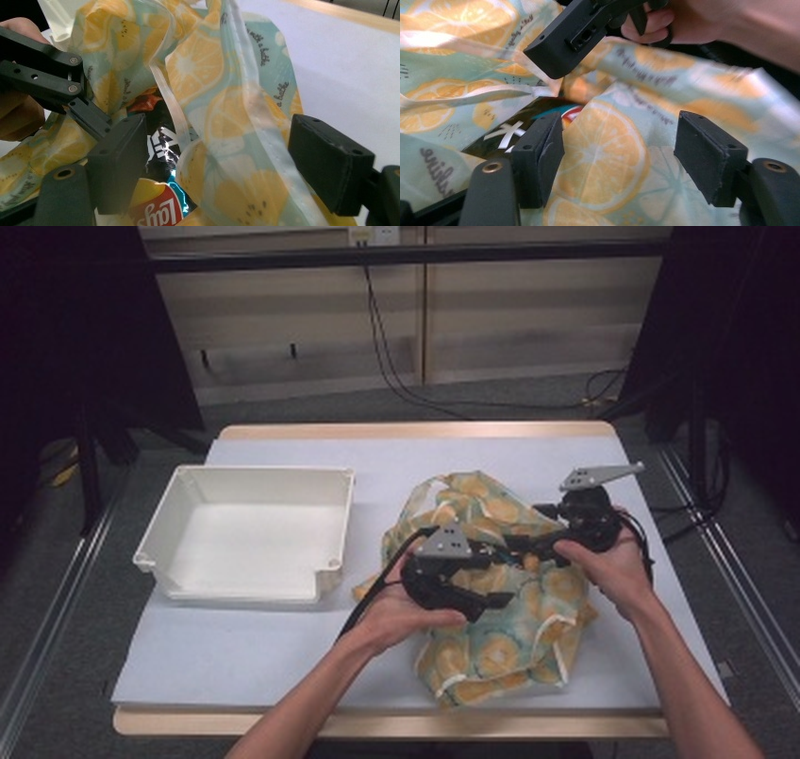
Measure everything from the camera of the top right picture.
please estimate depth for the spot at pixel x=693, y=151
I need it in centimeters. 8.8 cm
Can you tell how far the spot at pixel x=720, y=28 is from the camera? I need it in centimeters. 19.5 cm
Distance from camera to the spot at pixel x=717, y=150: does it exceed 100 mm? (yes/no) no
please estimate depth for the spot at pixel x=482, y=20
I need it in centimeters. 14.5 cm
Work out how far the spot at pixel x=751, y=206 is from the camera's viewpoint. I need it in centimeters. 6.4 cm
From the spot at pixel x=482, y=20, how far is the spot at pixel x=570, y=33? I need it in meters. 0.084 m
